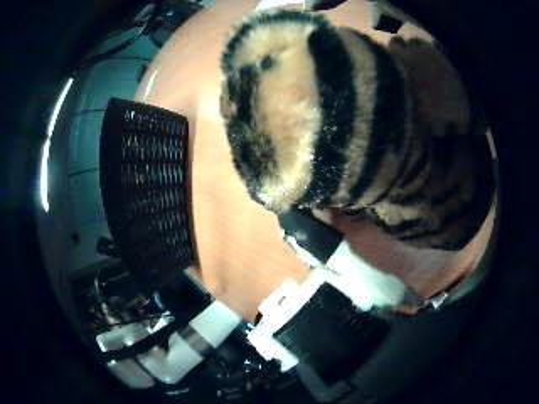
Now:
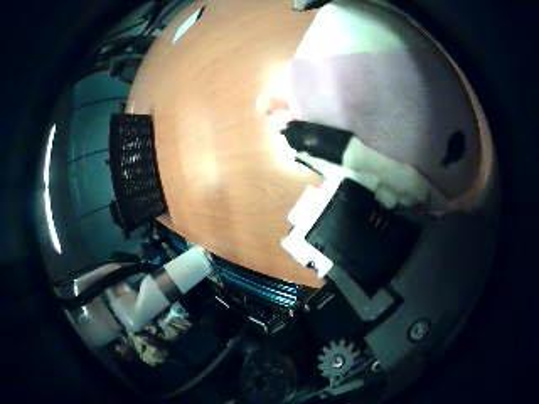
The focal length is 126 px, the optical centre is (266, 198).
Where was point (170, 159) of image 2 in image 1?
[240, 248]
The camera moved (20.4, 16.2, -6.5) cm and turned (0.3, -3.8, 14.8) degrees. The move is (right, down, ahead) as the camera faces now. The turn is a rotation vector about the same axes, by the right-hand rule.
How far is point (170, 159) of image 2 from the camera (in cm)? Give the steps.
In image 1: (240, 248)
Lens distortion: too large to triangulate
Depth: about 22.9 cm
